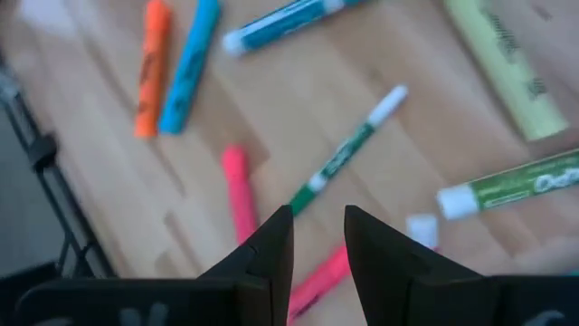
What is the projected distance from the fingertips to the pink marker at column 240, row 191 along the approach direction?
112 mm.
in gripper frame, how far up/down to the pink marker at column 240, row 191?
Down 45 mm.
